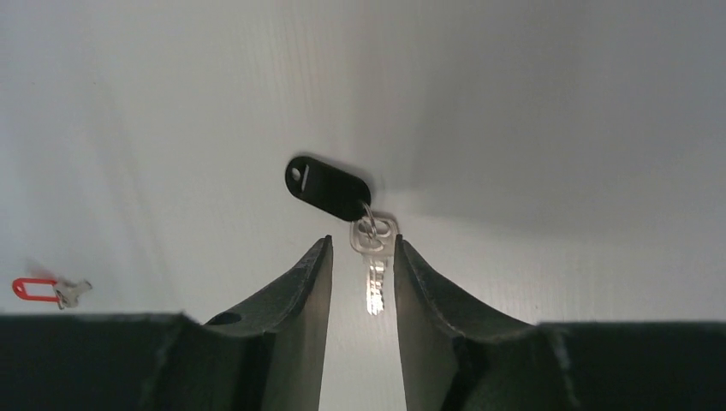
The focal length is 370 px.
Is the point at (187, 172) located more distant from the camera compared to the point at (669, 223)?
Yes.
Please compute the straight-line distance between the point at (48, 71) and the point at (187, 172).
Approx. 13.7 cm.
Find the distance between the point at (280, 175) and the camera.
Approx. 19.1 cm.
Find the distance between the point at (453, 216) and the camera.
Approx. 15.8 cm.
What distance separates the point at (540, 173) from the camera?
Approx. 13.9 cm.
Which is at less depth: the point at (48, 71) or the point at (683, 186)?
The point at (683, 186).
